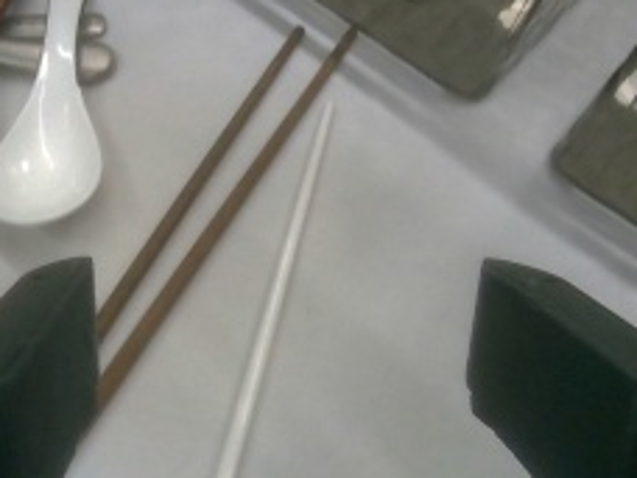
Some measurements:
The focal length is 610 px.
[request] which one closer to camera, point column 224, row 143 or point column 599, row 350? Use a full sentence.
[reply] Comparing how far point column 224, row 143 and point column 599, row 350 are from the camera, the nearer is point column 599, row 350.
[request] which one closer to camera, point column 602, row 26 or point column 68, row 4? Use a full sentence.
[reply] Comparing how far point column 602, row 26 and point column 68, row 4 are from the camera, the nearer is point column 68, row 4.
[request] Could you tell me how far apart point column 599, row 350 and point column 57, row 29 really are? Use a full sentence.
[reply] In the real scene, point column 599, row 350 and point column 57, row 29 are separated by 23.3 cm, point to point.
[request] How far away does point column 521, row 138 sit from the point where this was shot? Use a full sentence.
[reply] The camera sees point column 521, row 138 at a depth of 25.5 cm.
[request] how far away is point column 68, row 4 from point column 224, row 143
Use a full sentence.
[reply] The distance separating point column 224, row 143 and point column 68, row 4 is roughly 9.2 cm.
[request] Work out how far point column 602, row 26 is from point column 216, row 20. Use a full sentence.
[reply] Between point column 602, row 26 and point column 216, row 20, the distance is 16.7 cm.
